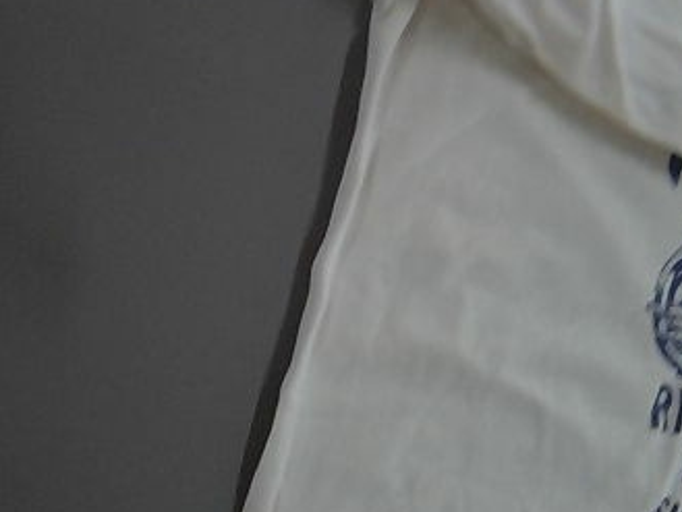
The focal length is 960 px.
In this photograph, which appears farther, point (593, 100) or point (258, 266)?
point (593, 100)

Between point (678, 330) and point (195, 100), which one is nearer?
point (195, 100)

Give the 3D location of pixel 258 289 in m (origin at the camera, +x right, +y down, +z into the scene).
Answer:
(-0.024, 0.009, 0.273)

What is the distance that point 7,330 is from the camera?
0.791ft

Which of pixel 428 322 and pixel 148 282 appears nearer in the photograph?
pixel 148 282

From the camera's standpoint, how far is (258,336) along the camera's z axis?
27.3 centimetres

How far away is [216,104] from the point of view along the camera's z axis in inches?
10.51

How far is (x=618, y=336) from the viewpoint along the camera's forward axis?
1.078 feet

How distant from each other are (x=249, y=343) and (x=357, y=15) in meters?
0.10

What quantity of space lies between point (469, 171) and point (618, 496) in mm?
122

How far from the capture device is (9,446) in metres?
0.24

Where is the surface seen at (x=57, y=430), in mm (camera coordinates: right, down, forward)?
(-74, 45, 247)

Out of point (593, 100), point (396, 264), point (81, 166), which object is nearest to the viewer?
point (81, 166)

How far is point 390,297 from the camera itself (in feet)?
0.96

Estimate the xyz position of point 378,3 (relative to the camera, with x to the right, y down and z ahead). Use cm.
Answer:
(1.1, -7.5, 28.7)

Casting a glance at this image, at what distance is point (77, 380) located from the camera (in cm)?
24.9

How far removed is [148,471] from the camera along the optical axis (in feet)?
0.85

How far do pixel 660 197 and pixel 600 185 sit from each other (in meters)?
0.03

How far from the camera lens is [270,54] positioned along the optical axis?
0.900 feet

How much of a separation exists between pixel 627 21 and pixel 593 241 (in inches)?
2.88

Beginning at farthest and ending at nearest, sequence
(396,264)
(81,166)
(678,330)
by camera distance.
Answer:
(678,330) → (396,264) → (81,166)

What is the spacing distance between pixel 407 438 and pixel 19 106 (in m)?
0.15

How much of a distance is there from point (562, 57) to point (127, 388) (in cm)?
16.8
